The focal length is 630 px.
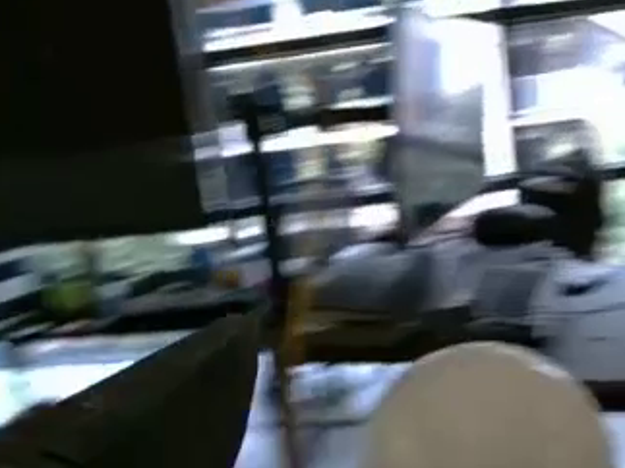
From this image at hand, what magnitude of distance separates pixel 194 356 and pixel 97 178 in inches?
103.31

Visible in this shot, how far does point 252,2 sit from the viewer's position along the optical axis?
2.569 meters

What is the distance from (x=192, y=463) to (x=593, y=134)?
2.509 m

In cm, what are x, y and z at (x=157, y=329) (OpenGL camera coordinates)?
(-44.5, -28.1, -189.4)

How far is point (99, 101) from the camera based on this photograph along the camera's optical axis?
8.356 feet

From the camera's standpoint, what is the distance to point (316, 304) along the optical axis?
3.323 ft

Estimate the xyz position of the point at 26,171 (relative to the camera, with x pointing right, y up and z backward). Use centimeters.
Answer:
(-112.0, 24.8, -261.6)

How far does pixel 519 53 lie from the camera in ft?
7.679

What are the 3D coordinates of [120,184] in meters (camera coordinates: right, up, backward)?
(-0.741, 0.193, -2.560)

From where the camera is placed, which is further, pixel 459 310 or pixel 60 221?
pixel 60 221

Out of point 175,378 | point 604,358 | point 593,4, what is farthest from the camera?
point 593,4

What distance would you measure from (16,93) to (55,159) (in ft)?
0.974

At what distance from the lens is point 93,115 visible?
8.383 feet

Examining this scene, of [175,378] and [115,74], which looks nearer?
[175,378]

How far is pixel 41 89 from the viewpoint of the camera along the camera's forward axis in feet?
8.475

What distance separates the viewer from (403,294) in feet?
3.289

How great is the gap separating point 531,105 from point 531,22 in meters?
0.317

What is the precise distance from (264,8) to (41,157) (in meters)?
1.061

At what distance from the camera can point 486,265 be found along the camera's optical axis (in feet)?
3.626

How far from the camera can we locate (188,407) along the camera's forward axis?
0.269ft

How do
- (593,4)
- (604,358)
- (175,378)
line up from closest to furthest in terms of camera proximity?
(175,378)
(604,358)
(593,4)

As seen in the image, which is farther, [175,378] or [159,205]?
[159,205]

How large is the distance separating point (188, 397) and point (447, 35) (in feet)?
3.268
